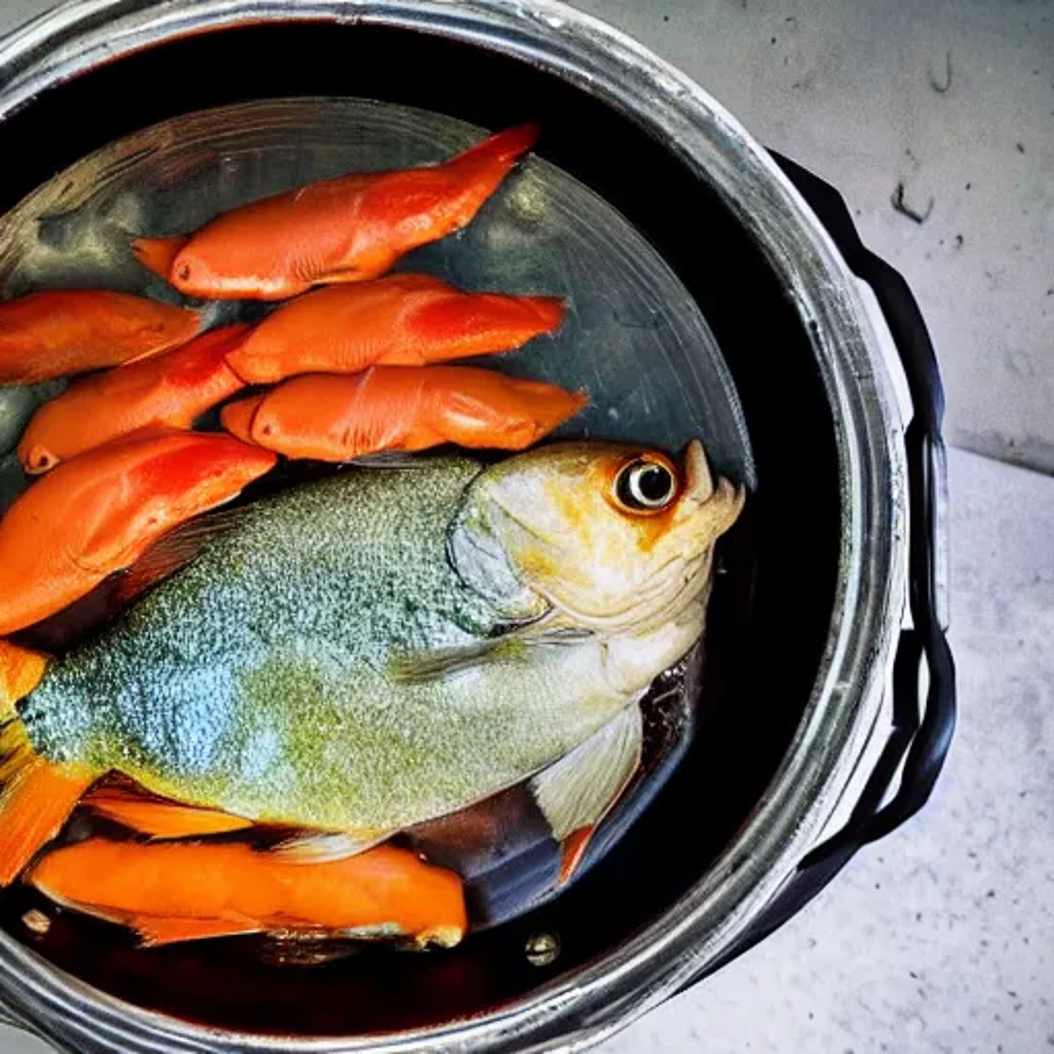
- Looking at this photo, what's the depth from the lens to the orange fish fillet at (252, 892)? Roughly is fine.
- 59cm
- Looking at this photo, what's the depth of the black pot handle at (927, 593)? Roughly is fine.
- 54cm
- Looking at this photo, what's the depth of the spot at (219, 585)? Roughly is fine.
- 57cm
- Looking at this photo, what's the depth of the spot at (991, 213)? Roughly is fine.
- 64cm
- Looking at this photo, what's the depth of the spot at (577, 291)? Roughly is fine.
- 62cm
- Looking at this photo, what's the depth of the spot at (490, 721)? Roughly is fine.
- 58cm
